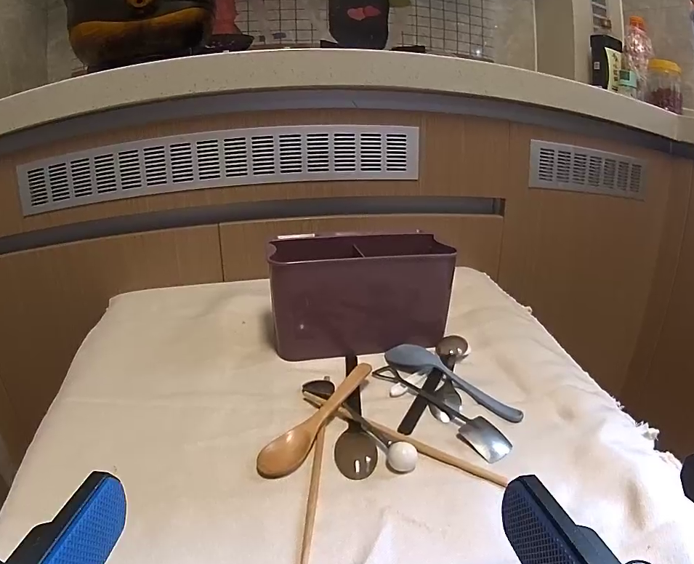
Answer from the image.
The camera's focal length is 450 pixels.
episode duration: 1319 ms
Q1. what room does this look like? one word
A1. Kitchen

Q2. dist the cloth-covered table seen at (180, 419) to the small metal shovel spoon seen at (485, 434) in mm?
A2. 255 mm

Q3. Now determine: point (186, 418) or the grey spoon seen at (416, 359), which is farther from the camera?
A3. the grey spoon seen at (416, 359)

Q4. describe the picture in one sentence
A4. An empty-looking purple divided holder stands on a cream cloth with a pile of spoons and chopsticks in front of it, between two gripper fingers and facing wooden cabinets under a counter.

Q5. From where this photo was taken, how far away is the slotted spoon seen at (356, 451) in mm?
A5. 319 mm

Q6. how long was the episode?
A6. 1319 ms

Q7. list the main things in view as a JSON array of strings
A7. ["purple divided utensil holder", "wooden spoon", "blue-grey spoon", "shovel-shaped metal spoon", "dark-handled spoons", "chopsticks", "cream cloth", "counter", "vent grilles", "bottles", "gripper fingers"]

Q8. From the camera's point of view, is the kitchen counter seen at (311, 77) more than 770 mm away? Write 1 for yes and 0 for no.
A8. 0

